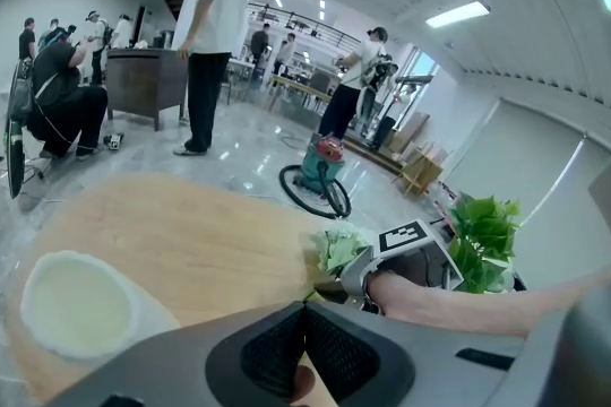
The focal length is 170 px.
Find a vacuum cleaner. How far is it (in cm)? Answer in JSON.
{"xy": [323, 162], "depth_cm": 128.5}
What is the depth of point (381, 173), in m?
2.886
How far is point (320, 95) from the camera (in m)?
2.658
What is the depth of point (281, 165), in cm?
162.7
